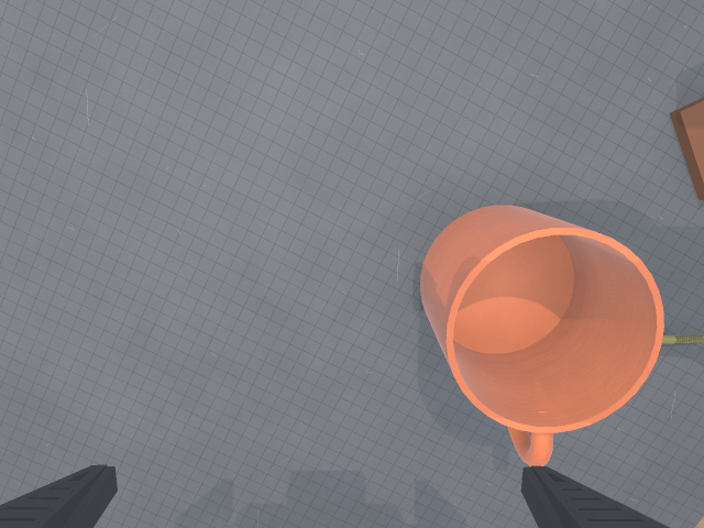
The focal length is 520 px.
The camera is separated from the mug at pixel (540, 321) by 0.31 m.
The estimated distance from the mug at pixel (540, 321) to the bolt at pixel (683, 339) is 0.08 m.
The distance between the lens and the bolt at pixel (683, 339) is 0.31 m.
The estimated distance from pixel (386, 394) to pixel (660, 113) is 0.22 m.
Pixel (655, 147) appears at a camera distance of 0.29 m.
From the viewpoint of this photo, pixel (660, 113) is 0.29 m away.
